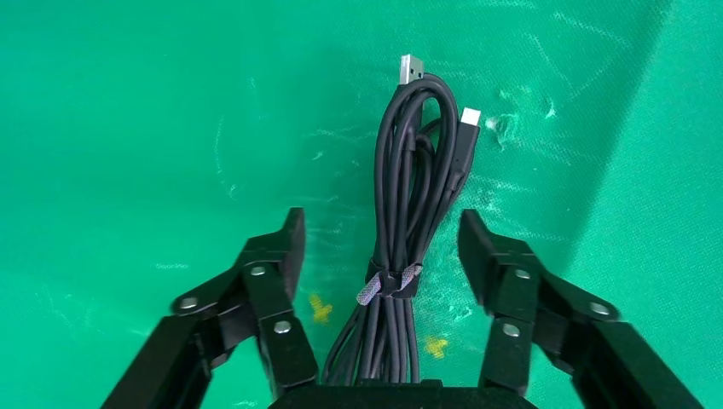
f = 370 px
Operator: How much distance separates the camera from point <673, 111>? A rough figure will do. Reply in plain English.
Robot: I'd estimate 17 centimetres.
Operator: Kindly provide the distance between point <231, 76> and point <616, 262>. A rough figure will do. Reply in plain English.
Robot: My estimate is 21 centimetres.
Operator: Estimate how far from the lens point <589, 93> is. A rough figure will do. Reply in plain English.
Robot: It's about 17 centimetres away.
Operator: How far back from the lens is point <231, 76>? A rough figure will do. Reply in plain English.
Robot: Close to 18 centimetres.
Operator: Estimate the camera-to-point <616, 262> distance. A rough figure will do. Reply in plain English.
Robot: Depth: 18 centimetres.
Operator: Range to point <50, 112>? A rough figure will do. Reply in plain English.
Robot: Roughly 19 centimetres.
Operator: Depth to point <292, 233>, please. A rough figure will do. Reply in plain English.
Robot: Somewhere near 14 centimetres.
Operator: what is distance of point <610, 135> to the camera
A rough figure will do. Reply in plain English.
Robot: Depth: 17 centimetres.
